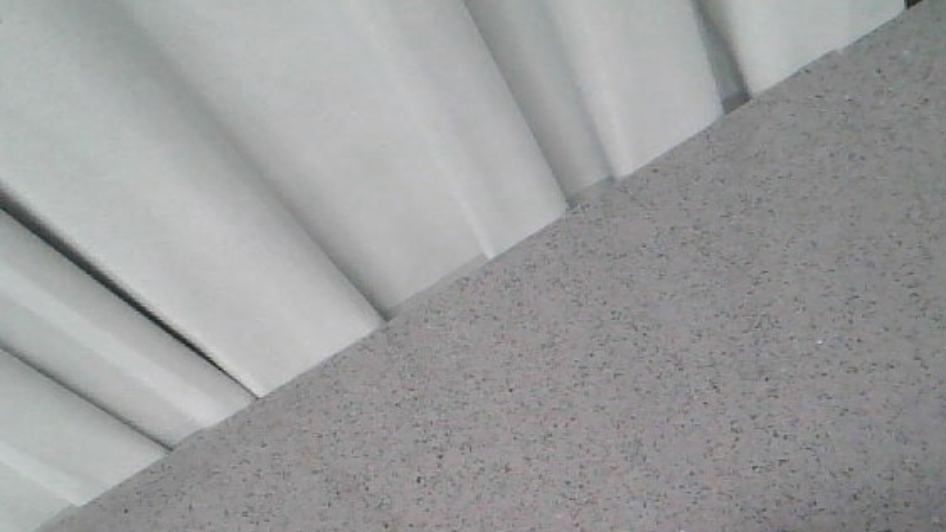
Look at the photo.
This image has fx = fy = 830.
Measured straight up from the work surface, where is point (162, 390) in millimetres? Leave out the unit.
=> 54
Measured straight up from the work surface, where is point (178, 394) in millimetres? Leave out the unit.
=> 44
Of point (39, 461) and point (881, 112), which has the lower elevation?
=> point (881, 112)
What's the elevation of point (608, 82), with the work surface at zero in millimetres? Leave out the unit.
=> 83
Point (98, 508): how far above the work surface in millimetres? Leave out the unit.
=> 0
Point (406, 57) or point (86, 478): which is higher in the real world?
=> point (406, 57)
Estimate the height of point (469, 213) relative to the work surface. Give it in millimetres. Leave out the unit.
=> 54
